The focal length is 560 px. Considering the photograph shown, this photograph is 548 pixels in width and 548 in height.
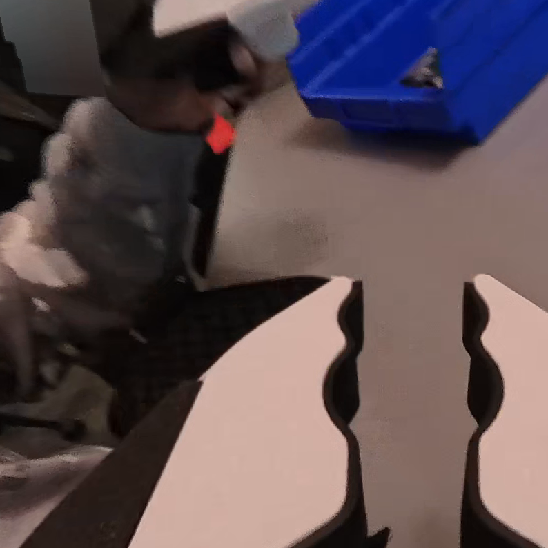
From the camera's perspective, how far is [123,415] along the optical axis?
0.394 m

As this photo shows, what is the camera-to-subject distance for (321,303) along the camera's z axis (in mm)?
116

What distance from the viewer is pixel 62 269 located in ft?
1.503

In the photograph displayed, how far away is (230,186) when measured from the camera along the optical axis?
627 mm

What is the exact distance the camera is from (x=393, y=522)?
22.9cm

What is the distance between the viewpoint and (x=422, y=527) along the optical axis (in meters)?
0.219

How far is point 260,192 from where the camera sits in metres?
0.573

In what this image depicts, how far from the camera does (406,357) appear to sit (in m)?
0.294
